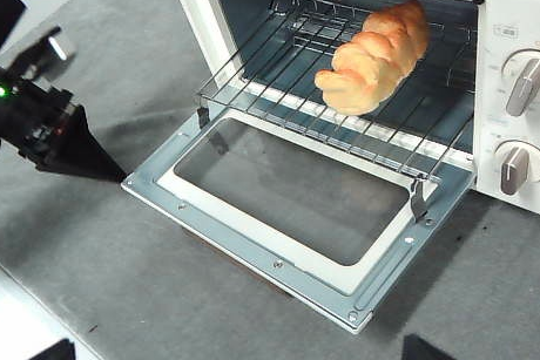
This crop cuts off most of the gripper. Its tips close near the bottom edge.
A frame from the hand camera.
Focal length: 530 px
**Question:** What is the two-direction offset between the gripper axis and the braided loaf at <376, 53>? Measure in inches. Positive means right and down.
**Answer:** 4.2, -1.9

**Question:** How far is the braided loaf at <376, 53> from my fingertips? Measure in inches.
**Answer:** 13.7

